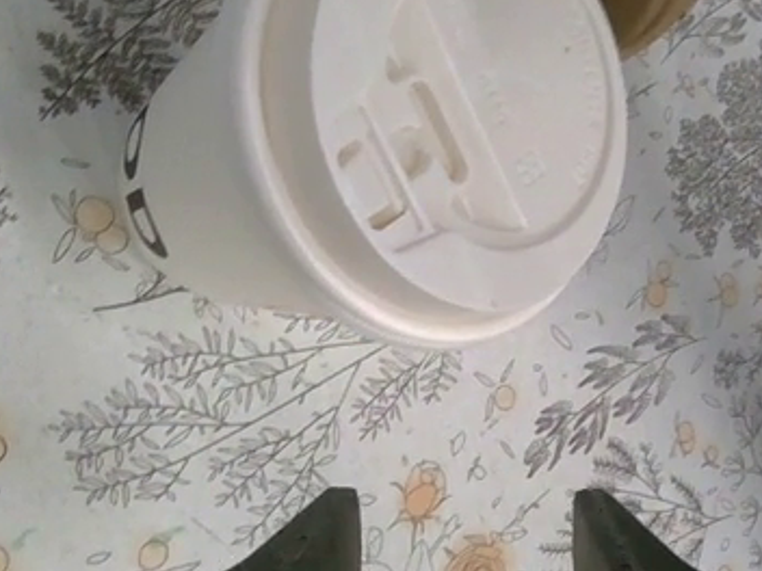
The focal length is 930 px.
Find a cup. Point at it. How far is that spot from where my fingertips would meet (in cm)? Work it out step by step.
Where the fingertips would meet: pixel (469, 495), depth ~ 14.9 cm
Cup: pixel (373, 152), depth ~ 15.6 cm
Forward = object depth - fingertip depth = 15.6 - 14.9 = 0.7 cm
Right of the fingertips ~ -1.6 cm
Down from the fingertips ~ -5.7 cm
Total distance = sqrt(forward**2 + right**2 + down**2) = sqrt(0.7**2 + (-1.6)**2 + (-5.7)**2) = 6.0 cm
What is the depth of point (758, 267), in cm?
42.4
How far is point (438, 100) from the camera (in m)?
0.168
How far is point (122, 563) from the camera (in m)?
0.253
